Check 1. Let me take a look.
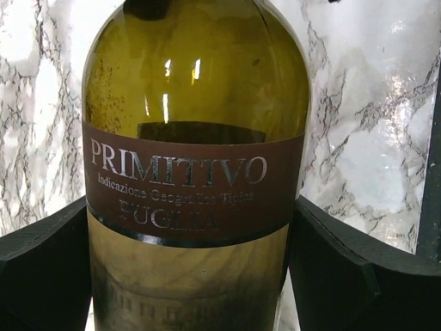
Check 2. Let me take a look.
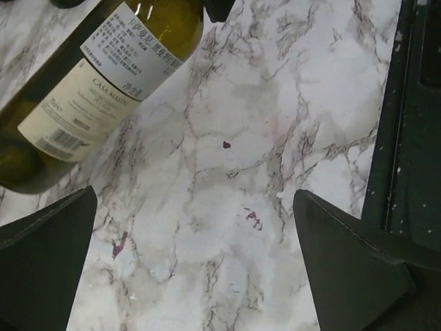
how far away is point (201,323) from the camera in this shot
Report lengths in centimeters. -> 29.0
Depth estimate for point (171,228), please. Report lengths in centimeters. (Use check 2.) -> 32.8
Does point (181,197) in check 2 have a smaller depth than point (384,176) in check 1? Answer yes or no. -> no
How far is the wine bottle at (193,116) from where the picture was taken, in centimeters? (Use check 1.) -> 8.1
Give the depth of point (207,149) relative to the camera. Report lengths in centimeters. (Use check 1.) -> 8.2
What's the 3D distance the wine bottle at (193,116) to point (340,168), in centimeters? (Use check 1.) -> 16.5
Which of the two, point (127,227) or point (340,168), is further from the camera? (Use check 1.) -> point (340,168)
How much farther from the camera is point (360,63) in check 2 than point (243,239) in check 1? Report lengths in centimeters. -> 27.0
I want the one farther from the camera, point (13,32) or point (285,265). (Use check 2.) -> point (13,32)
